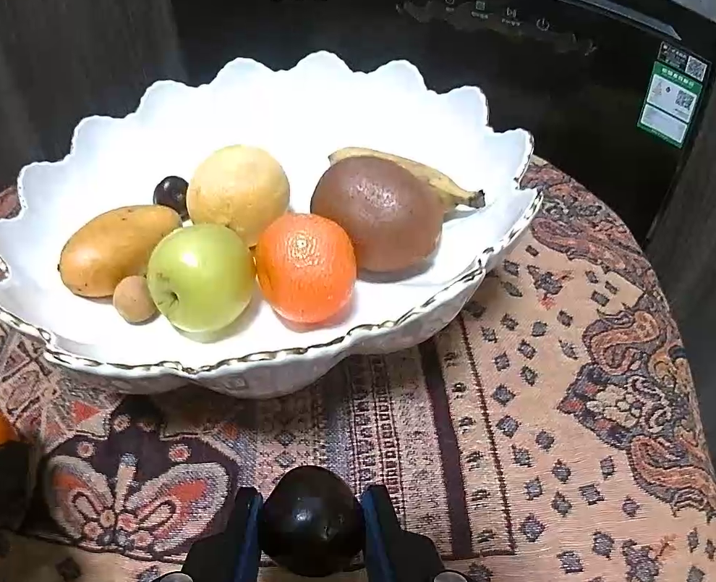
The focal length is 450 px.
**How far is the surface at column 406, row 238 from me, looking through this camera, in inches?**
7.8 inches from the camera.

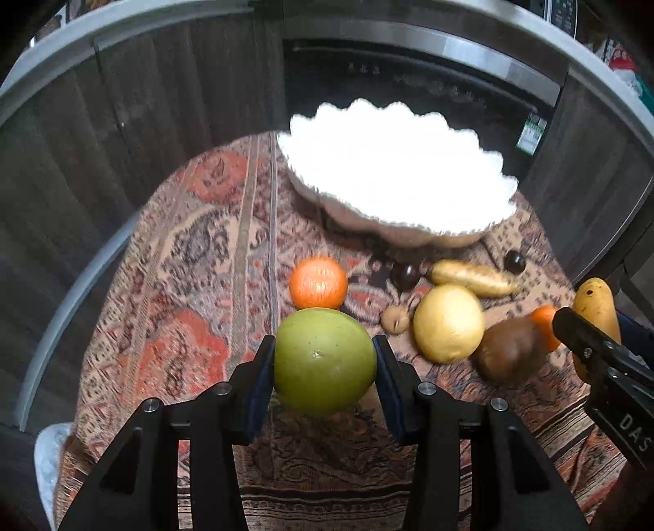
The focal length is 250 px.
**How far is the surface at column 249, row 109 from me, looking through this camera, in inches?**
19.1 inches from the camera.

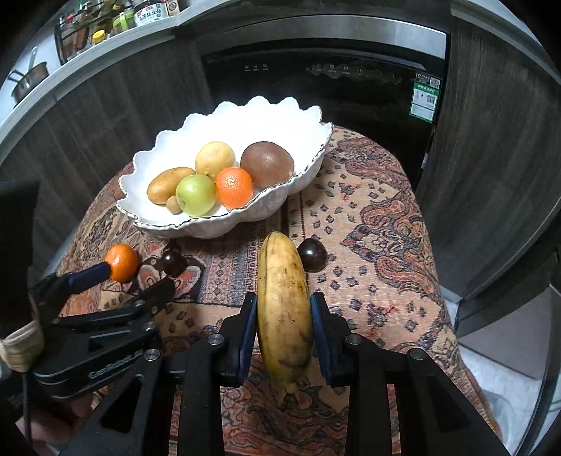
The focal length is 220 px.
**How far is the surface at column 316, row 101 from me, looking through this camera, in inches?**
14.9 inches from the camera.

